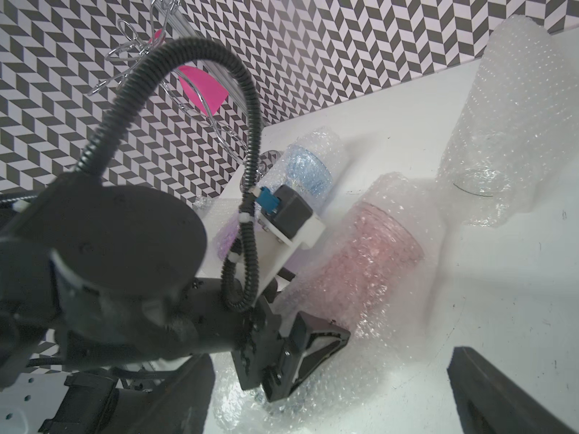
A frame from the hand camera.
Depth to the spot at (x=230, y=181), please. Report lengths in m. A rough figure will do. Just the number.
Answer: 0.87
From the spot at (x=322, y=340), how far is the pink vase at (x=376, y=259), in m? A rough figure will do. Just the number.
Answer: 0.09
If you measured from the camera, would the spot at (x=322, y=340) or the spot at (x=320, y=385) be closer?
Answer: spot at (x=322, y=340)
Distance of the pink vase at (x=376, y=259) from the lens, in m? A rough figure will do. Just the number.
Answer: 0.23
Nearer to camera: the spot at (x=454, y=171), or the spot at (x=315, y=327)?
Answer: spot at (x=315, y=327)
What's the camera depth reading for the spot at (x=391, y=283), in m? A rough figure will do. Just the number.
Answer: 0.23
